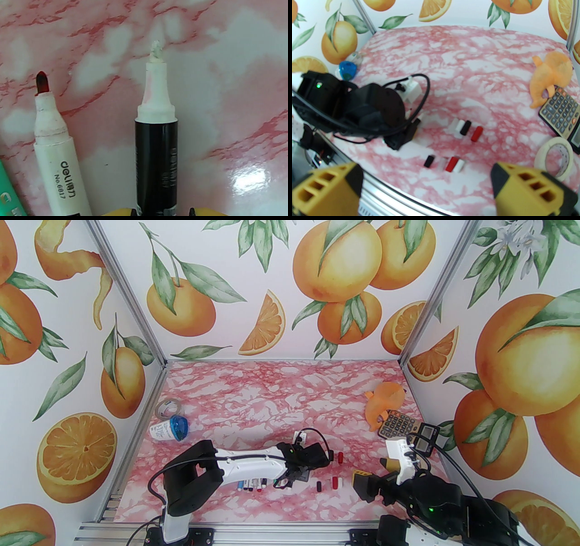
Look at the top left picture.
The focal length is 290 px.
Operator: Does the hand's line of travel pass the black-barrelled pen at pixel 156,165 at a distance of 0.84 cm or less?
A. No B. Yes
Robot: A
